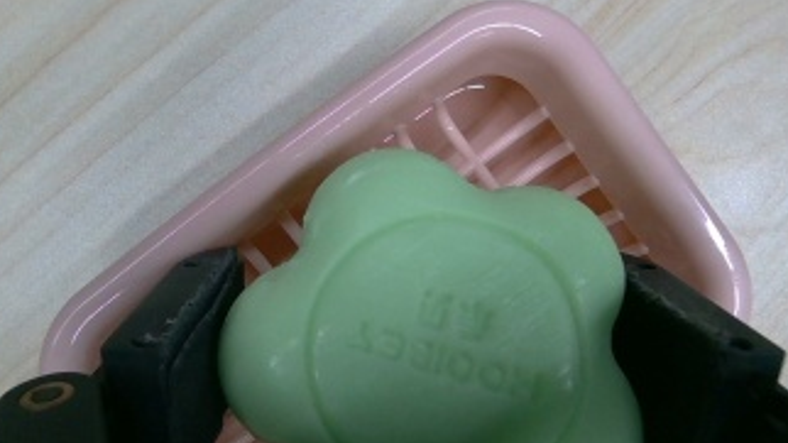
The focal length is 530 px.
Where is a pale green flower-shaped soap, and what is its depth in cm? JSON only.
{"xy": [419, 370], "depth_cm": 7.2}
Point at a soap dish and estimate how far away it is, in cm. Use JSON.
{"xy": [500, 96], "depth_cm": 11.7}
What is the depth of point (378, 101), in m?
0.101
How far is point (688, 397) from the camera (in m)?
0.071
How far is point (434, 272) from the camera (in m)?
0.073
